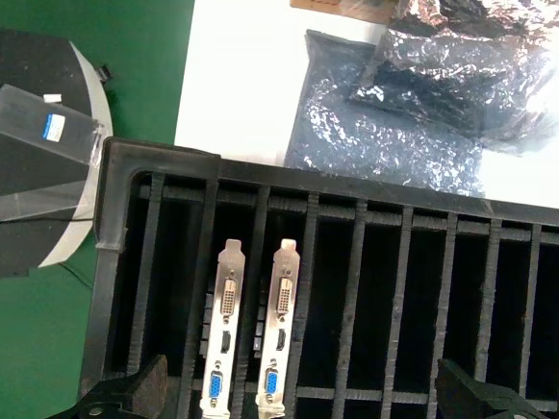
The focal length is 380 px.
how far away is pixel <280, 357> from the camera in this shot
(A) 25.4 cm (B) 13.6 cm

A

how far away is pixel <32, 313> from the camera in this shot
(A) 101.0 cm (B) 278.5 cm (C) 167.7 cm (D) 60.8 cm

A

how far away is the flatter bluish bag located at <371, 137> from the camera in this shot
(A) 41.3 cm (B) 22.8 cm

A

